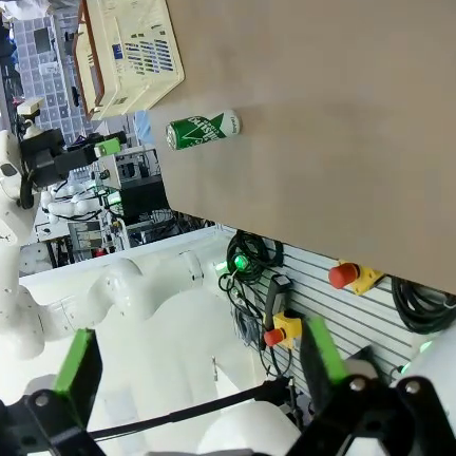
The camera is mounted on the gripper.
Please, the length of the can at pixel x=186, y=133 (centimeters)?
13.7

